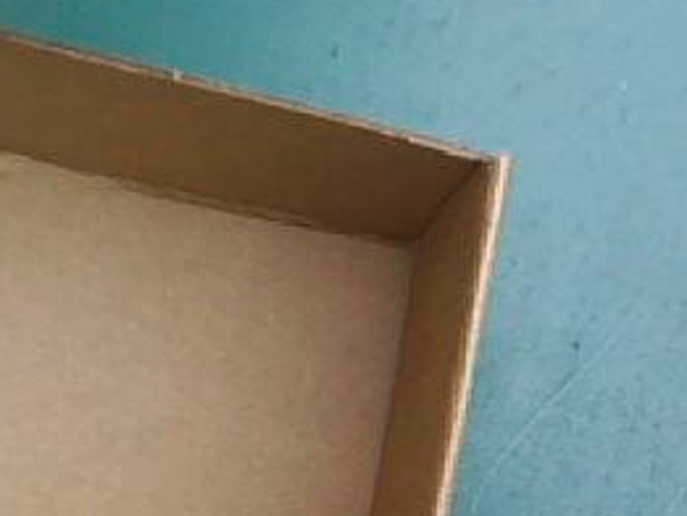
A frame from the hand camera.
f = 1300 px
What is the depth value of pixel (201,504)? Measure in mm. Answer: 345 mm
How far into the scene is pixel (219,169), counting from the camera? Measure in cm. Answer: 33.4 cm
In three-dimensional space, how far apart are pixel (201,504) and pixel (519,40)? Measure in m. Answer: 0.162 m
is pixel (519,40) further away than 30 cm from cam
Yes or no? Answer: yes
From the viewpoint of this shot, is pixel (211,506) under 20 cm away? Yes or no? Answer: no
